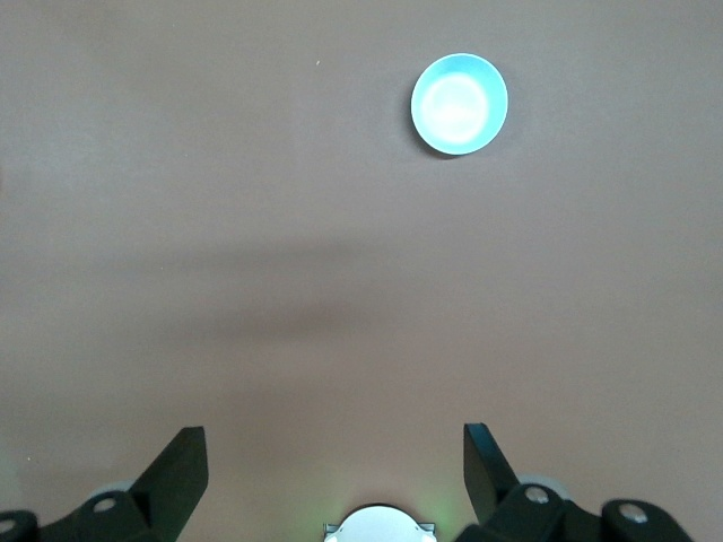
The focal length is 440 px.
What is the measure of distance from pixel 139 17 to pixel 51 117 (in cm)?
18.8

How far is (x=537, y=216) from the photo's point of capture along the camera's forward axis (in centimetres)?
60.4

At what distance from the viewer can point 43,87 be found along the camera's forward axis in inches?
23.44

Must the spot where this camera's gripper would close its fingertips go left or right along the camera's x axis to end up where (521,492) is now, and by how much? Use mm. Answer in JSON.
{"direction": "right", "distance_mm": 49}

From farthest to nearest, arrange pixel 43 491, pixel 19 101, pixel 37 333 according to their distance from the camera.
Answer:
pixel 43 491 > pixel 37 333 > pixel 19 101

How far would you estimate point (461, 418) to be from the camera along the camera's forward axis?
2.216 feet

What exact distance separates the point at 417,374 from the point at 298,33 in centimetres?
50.5

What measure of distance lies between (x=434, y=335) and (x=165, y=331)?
408 mm

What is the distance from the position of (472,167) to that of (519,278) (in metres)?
0.171

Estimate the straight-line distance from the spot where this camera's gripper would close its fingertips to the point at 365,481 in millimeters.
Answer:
612

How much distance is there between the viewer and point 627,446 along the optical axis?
67.2 cm

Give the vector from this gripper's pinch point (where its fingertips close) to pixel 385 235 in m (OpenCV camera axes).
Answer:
(0.041, -0.113, 0.456)

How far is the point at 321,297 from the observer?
0.642 meters

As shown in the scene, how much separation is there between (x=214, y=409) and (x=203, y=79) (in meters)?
0.489

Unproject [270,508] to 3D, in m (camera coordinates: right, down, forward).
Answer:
(-0.157, 0.395, 0.727)

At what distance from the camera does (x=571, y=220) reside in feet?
1.979

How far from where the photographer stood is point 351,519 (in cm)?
71.3

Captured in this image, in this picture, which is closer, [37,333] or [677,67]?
[677,67]

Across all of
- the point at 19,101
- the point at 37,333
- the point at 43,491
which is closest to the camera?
the point at 19,101

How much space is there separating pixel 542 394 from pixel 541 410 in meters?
0.026

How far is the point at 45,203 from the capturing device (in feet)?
2.067

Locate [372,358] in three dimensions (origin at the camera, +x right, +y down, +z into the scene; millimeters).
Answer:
(12, 129, 660)

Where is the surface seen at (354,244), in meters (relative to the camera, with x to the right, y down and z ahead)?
(-0.015, -0.040, 0.624)

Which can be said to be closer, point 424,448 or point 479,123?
point 479,123

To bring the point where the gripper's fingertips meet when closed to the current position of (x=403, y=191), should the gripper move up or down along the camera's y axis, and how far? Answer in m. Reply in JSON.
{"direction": "up", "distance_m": 0.172}

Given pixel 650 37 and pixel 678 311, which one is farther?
pixel 678 311

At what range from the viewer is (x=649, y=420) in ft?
2.170
